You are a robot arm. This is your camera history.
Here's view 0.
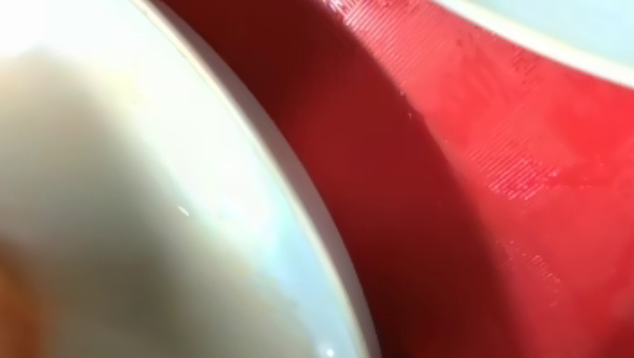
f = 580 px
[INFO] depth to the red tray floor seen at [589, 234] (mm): 73
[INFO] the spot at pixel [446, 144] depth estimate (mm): 78
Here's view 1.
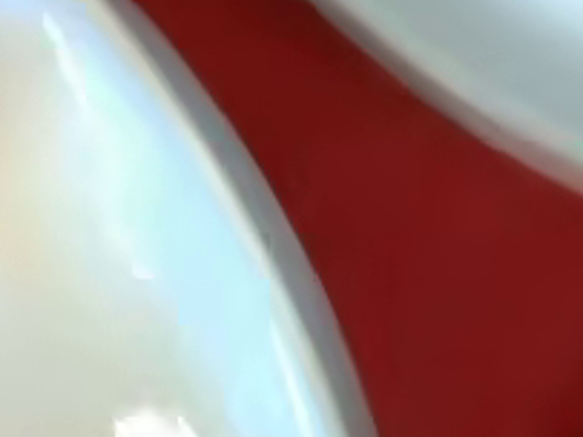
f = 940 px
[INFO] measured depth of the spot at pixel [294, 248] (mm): 121
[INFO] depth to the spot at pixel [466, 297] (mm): 121
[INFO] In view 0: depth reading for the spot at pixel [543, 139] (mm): 72
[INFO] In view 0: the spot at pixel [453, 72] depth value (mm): 75
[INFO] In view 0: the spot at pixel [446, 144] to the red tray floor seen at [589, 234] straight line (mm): 22
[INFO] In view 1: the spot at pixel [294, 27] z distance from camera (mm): 120
